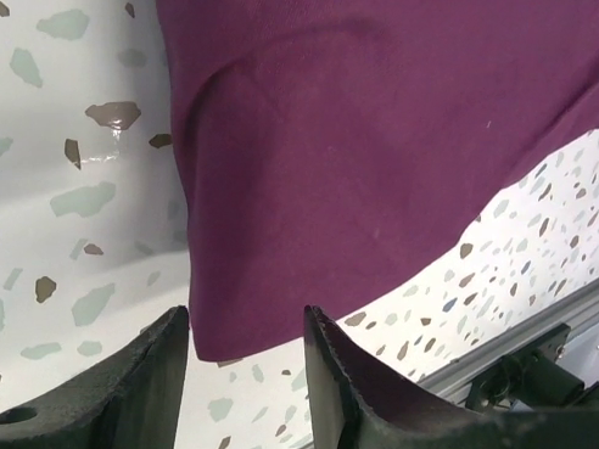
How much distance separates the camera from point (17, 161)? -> 0.167 m
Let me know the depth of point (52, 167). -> 0.176 m
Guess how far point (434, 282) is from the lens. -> 0.394 m
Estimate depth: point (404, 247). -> 0.221 m
